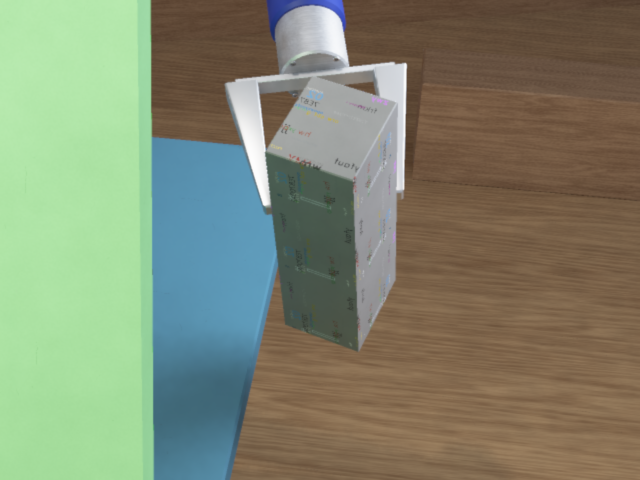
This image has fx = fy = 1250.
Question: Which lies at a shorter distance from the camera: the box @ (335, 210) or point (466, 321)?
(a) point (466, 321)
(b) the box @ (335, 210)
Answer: (b)

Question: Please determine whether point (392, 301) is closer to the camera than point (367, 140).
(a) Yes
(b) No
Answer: (b)

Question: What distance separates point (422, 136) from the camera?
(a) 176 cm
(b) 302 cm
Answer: (b)

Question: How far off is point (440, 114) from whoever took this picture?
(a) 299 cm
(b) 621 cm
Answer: (a)

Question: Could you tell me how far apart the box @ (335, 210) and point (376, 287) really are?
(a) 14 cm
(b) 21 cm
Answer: (a)

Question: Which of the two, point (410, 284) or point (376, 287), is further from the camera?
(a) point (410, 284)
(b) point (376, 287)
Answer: (a)

